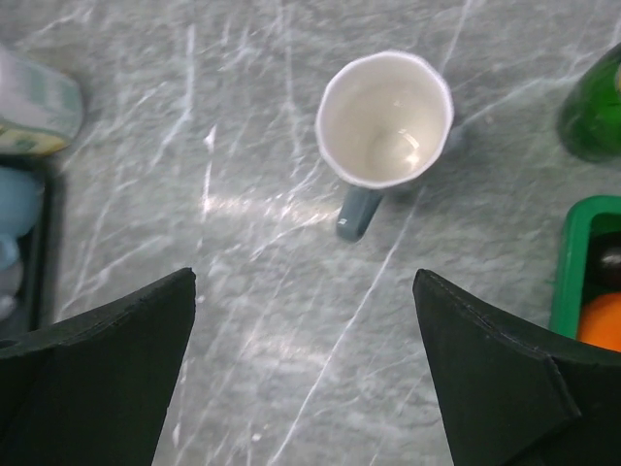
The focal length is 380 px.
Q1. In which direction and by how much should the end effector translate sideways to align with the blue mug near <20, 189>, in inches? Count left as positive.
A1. +12.7

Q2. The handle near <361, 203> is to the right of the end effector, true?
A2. Yes.

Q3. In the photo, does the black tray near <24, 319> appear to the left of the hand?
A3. Yes.

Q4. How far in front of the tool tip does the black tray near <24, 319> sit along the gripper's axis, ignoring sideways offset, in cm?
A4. 11.2

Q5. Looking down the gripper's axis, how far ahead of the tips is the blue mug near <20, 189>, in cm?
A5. 21.8

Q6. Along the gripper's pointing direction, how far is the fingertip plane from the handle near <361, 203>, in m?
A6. 0.089

